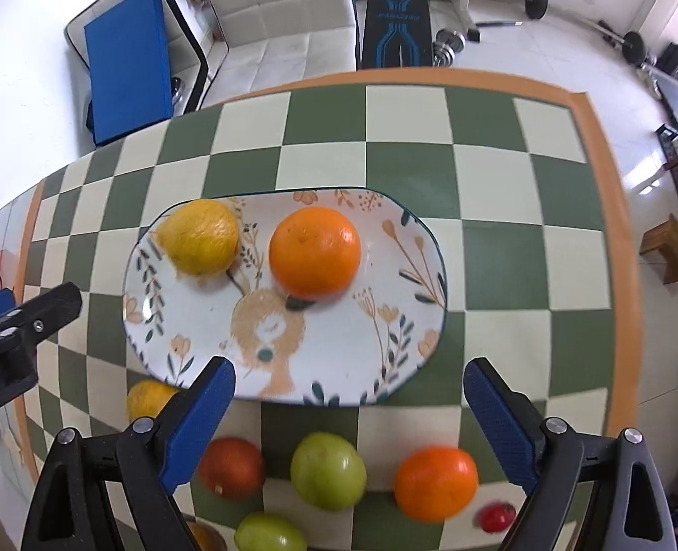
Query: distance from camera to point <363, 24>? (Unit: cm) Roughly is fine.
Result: The estimated depth of point <363, 24> from the camera is 109 centimetres.
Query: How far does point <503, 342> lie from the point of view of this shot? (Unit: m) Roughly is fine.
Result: The camera is separated from point <503, 342> by 0.22 metres.
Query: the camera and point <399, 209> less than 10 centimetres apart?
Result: no
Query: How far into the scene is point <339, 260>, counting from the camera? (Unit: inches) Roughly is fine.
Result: From the lens, point <339, 260> is about 8 inches away.
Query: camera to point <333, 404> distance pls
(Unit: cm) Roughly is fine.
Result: From the viewpoint of this photo, point <333, 404> is 20 centimetres away.
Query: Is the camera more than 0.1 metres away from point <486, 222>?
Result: yes
